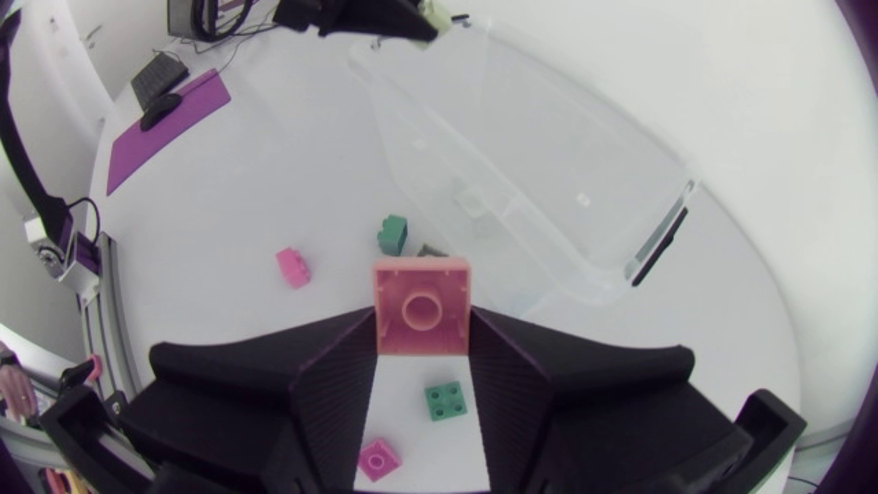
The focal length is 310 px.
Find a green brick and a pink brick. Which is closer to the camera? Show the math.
Green brick: pixel (446, 405), depth ≈ 23.6 cm
Pink brick: pixel (419, 283), depth ≈ 10.0 cm
Comparison: 10.0 < 23.6
Closer: pink brick
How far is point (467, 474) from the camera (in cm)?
21.8
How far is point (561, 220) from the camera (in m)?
0.356
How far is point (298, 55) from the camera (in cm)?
57.7
